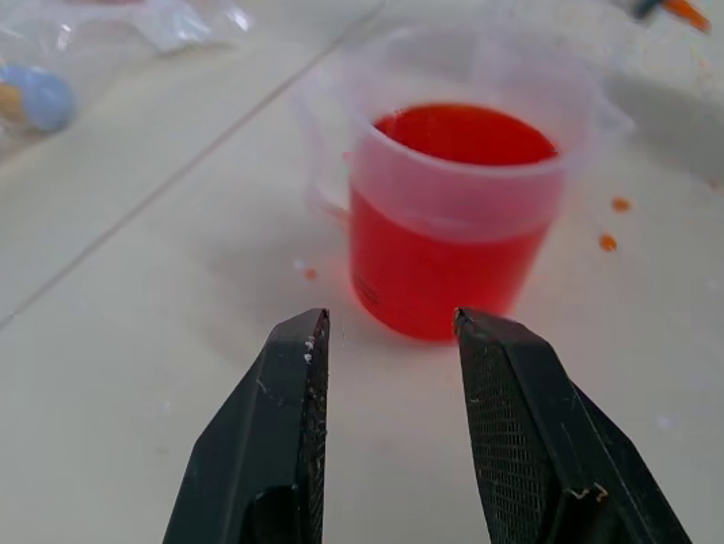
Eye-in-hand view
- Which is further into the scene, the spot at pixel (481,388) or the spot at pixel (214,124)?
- the spot at pixel (214,124)
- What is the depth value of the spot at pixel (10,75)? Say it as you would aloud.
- twelve inches
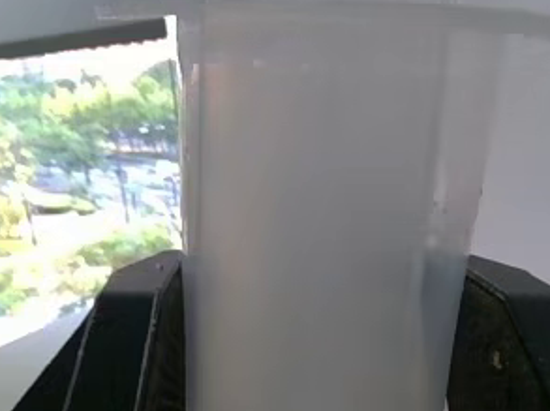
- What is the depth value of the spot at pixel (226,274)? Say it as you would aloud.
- three inches
